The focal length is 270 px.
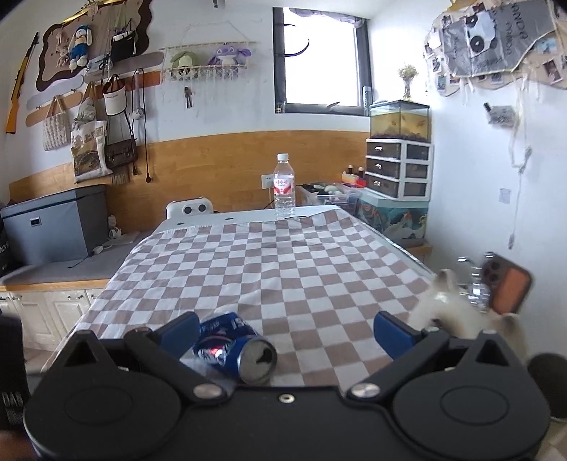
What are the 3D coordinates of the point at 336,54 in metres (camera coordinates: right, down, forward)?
(0.357, -1.224, 1.543)

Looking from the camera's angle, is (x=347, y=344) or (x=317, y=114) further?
(x=317, y=114)

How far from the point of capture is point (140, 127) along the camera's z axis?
53.98 inches

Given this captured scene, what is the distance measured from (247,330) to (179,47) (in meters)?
1.67

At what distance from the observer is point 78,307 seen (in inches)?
41.37

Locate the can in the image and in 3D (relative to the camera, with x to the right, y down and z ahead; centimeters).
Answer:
(236,345), at (-5.0, 12.0, 26.1)

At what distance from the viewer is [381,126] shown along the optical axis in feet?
4.12

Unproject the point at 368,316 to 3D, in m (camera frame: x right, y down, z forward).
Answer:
(0.130, 0.130, 0.382)

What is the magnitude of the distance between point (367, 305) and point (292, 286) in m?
0.14

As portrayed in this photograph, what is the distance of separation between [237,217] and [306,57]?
4.249 ft

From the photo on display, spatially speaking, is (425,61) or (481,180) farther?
(425,61)

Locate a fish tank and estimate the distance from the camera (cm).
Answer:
(398, 123), 110.0 cm

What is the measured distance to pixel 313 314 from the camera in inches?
15.73

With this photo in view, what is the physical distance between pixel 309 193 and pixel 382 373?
4.642 ft

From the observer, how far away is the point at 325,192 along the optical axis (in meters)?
1.47

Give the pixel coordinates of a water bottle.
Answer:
(284, 186)

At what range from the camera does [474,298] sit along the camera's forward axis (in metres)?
0.22

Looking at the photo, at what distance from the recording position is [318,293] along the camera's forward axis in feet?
1.50

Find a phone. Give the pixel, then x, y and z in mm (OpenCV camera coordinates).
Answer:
[507,287], at (238, 57, 208)

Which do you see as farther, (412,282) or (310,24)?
(310,24)

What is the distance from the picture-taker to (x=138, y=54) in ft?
4.01
